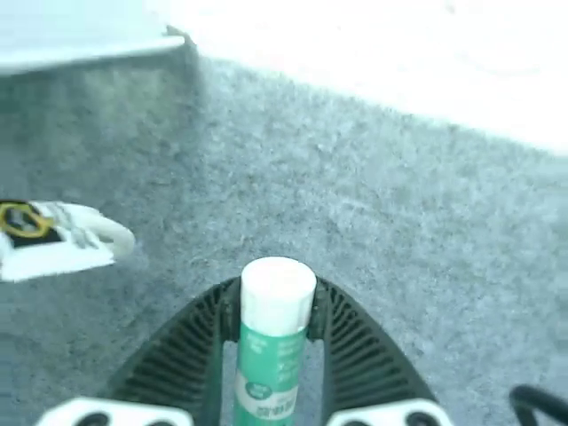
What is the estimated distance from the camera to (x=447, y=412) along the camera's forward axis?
22.3 cm

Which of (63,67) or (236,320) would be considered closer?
(236,320)

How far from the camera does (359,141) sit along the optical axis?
21.1cm

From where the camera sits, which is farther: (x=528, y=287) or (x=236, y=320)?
(x=528, y=287)

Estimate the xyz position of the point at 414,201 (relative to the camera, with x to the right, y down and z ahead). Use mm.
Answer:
(63, -6, 213)

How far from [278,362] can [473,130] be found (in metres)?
0.158

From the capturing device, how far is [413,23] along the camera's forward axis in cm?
20.1

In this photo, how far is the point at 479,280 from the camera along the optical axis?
215mm

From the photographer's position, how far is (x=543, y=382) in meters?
0.218

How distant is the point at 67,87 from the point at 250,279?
6.94 inches

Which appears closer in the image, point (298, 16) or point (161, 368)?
point (161, 368)

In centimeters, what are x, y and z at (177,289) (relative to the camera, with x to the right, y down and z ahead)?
(-6.6, 4.3, 22.8)

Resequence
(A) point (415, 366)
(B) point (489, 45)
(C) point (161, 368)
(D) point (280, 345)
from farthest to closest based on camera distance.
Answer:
(A) point (415, 366) → (B) point (489, 45) → (D) point (280, 345) → (C) point (161, 368)

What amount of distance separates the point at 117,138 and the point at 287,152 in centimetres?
9.4

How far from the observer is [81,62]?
21.7 cm

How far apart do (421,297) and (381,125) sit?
95 mm

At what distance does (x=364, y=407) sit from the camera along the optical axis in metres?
0.078

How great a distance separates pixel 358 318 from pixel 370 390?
0.079 ft

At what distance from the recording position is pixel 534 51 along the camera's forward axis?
199mm

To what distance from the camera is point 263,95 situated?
211mm

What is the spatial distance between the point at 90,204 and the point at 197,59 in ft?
0.329

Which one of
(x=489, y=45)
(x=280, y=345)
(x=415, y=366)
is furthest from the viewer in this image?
(x=415, y=366)

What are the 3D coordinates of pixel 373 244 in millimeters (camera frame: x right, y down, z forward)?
(43, 17, 217)
